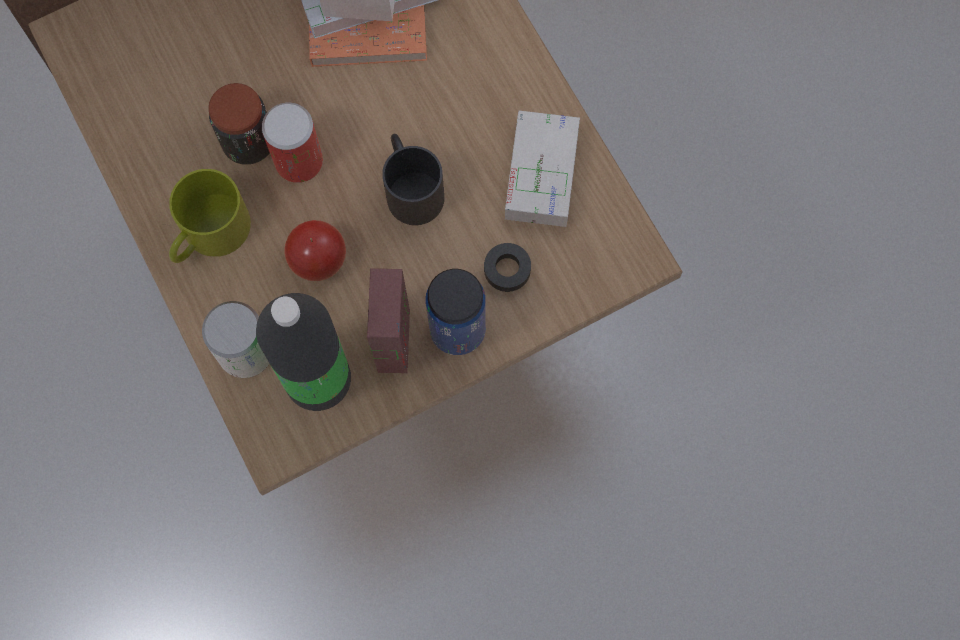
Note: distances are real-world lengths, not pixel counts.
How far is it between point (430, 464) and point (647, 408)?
0.391 metres

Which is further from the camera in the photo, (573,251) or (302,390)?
(573,251)

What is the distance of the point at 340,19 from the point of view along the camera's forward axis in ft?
6.350

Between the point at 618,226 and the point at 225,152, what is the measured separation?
0.542 m

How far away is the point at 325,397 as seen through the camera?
1.777 meters

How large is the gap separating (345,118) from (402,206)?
0.618 feet

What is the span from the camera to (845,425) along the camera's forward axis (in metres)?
2.455

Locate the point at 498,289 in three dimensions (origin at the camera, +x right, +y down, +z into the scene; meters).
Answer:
(0.025, -0.041, 1.876)

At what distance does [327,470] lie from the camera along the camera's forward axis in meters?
2.438

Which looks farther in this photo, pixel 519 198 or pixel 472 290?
pixel 519 198

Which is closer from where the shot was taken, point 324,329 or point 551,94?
point 324,329

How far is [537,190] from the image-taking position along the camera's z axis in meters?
1.877

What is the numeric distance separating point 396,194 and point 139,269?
80.8 cm

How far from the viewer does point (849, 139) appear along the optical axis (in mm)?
2607

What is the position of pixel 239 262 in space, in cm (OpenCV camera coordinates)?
(-32.3, -7.7, 189.2)

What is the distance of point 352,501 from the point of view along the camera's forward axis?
2422mm

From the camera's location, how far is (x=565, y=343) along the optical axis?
2.500 metres

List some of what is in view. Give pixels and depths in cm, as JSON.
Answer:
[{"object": "mug", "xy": [413, 183], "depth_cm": 191.8}]
